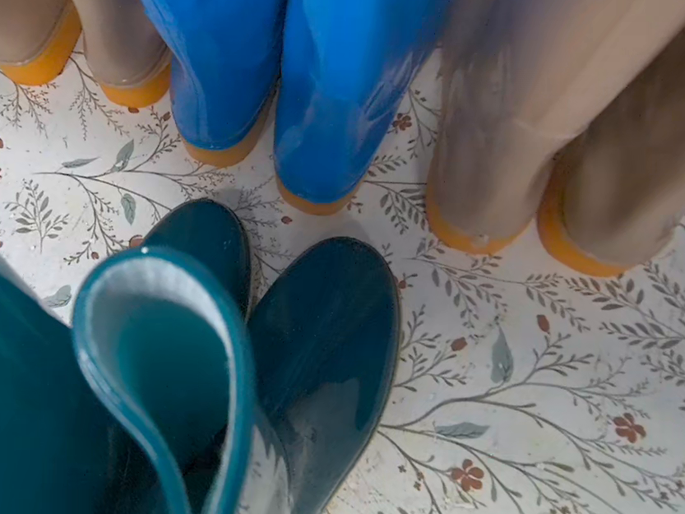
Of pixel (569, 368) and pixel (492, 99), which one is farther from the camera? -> Pixel (569, 368).
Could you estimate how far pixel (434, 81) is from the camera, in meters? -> 0.425 m.
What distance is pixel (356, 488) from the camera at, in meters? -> 0.329 m.
